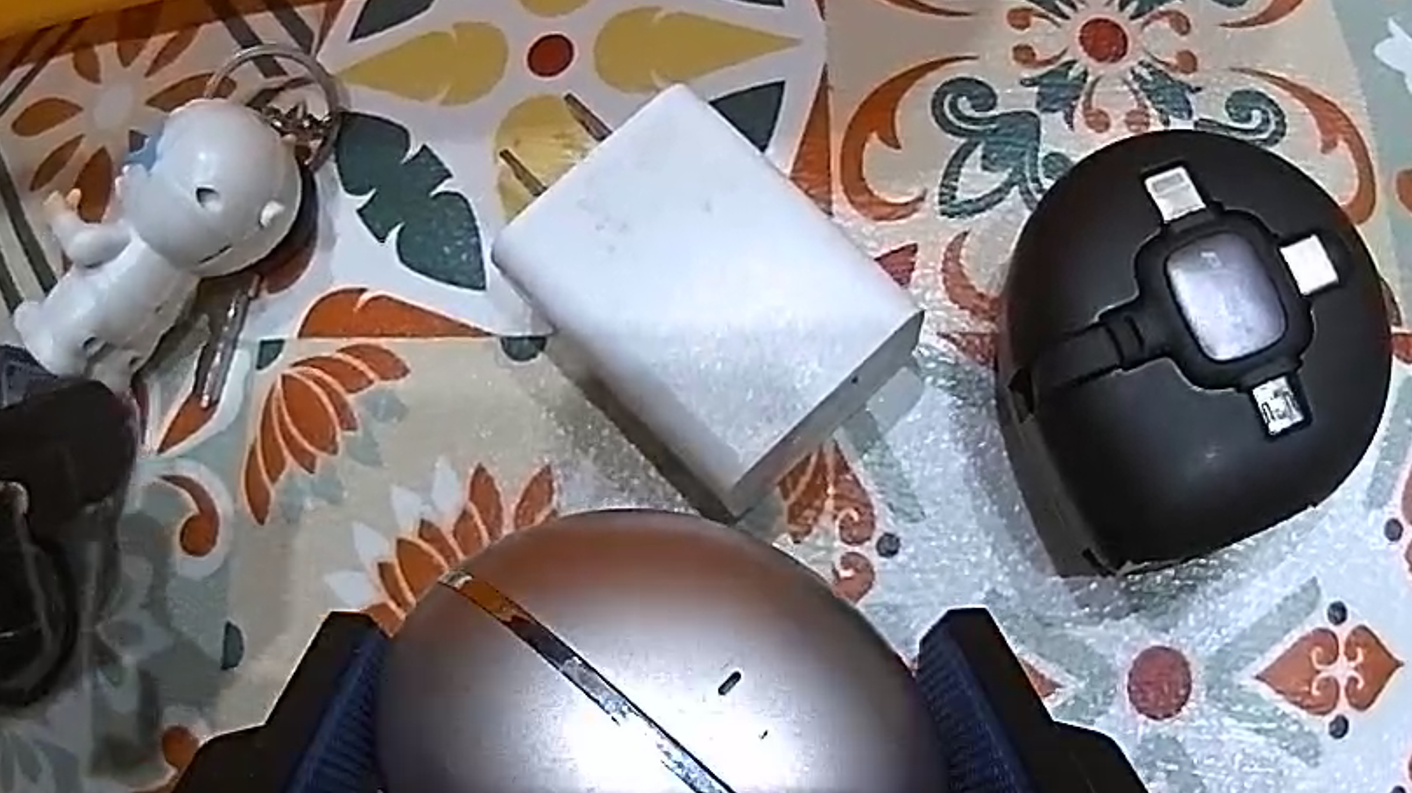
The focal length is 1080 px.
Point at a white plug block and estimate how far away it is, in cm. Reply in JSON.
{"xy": [684, 273], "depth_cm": 13.5}
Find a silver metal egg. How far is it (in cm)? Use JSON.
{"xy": [654, 762], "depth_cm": 9.1}
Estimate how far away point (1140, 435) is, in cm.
11.8
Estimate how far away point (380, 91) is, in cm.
18.1
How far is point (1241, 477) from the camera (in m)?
0.114
